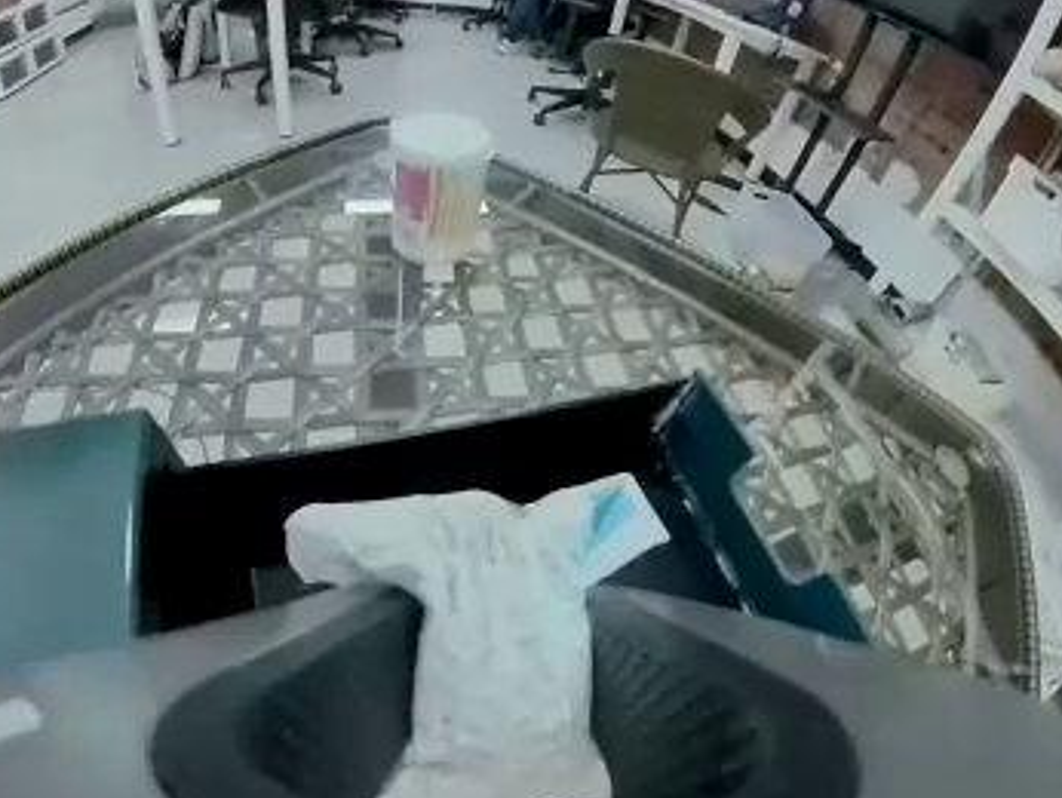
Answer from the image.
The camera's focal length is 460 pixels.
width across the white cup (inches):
2.0
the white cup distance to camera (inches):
9.2
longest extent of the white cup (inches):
3.4
